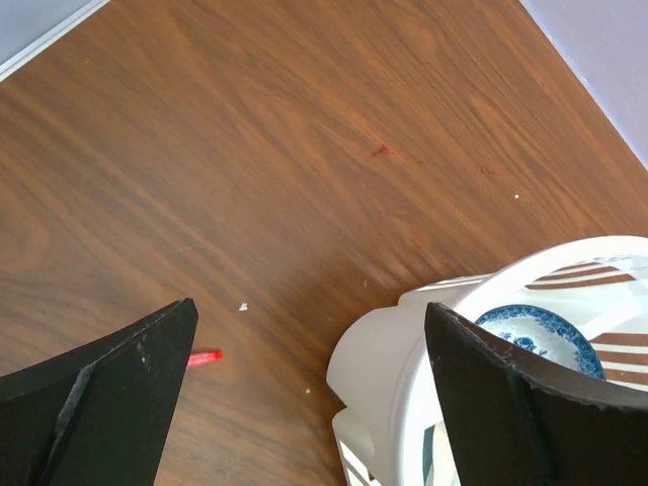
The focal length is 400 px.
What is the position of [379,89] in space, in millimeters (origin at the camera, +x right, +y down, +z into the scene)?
(47, -150, 378)

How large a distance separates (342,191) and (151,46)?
0.619 ft

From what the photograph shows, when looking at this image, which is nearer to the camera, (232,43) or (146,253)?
(146,253)

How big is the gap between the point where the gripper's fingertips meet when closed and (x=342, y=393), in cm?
15.5

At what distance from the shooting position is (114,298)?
10.74 inches

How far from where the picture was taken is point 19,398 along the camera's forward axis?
6.4 cm

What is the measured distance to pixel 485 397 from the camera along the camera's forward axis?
0.304ft

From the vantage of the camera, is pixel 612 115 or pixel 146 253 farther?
pixel 612 115

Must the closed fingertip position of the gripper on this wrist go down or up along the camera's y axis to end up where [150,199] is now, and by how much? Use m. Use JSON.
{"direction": "up", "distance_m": 0.058}

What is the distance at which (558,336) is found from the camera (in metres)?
0.32

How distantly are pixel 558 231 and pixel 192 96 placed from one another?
41.8cm

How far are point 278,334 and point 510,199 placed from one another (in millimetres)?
294

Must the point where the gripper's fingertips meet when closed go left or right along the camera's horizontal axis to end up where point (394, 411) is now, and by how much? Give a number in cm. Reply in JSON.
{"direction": "right", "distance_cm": 3.9}

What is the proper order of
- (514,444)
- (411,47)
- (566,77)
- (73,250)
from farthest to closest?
(566,77) > (411,47) > (73,250) > (514,444)

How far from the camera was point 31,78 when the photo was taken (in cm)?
26.5

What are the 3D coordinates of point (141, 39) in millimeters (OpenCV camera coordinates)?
(-143, -156, 296)

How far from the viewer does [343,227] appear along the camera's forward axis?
34.9cm

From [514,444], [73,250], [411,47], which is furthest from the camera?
[411,47]

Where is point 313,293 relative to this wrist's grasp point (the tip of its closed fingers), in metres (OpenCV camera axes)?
(-0.006, 0.015, 0.184)

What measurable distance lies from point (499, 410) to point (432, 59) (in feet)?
1.32

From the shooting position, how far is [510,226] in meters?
0.43

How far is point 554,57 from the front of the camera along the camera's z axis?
0.49 meters

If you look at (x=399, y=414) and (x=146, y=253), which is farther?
(x=146, y=253)

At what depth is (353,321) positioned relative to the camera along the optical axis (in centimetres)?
34.5

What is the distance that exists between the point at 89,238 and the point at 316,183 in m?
0.18

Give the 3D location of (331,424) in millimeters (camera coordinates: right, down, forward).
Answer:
(1, 149, 328)

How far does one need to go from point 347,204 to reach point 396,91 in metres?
0.13
